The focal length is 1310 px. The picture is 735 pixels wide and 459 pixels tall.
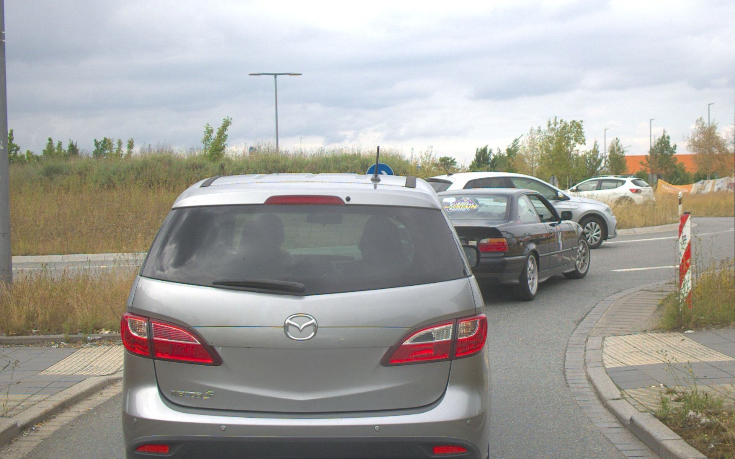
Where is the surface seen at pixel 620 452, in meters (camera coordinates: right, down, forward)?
(1.51, 1.34, 7.77)

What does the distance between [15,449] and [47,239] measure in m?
17.8

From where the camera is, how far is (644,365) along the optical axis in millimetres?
10866

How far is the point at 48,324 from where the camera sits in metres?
13.0

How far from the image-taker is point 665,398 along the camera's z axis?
912 cm

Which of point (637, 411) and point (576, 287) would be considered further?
point (576, 287)

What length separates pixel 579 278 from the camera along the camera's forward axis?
59.0 ft

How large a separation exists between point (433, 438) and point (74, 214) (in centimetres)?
2450

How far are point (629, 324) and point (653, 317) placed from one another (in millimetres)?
731

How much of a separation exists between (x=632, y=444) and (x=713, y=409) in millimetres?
577

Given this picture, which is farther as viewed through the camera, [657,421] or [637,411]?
[637,411]

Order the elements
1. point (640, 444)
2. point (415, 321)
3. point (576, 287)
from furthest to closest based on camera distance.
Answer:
point (576, 287), point (640, 444), point (415, 321)

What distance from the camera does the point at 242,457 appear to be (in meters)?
5.57

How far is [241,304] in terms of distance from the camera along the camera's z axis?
5.62 meters

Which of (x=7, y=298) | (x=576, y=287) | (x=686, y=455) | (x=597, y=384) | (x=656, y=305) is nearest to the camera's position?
(x=686, y=455)

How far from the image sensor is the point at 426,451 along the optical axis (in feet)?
18.4

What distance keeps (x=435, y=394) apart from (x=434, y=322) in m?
0.31

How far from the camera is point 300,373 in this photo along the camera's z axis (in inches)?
228

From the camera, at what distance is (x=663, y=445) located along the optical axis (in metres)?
7.46

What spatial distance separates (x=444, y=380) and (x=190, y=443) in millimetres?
1124

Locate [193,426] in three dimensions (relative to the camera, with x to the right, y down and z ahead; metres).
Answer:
(-0.73, 0.86, 5.62)

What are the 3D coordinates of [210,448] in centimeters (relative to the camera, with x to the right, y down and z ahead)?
(-66, 95, 561)

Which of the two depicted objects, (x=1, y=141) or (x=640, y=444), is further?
(x=1, y=141)
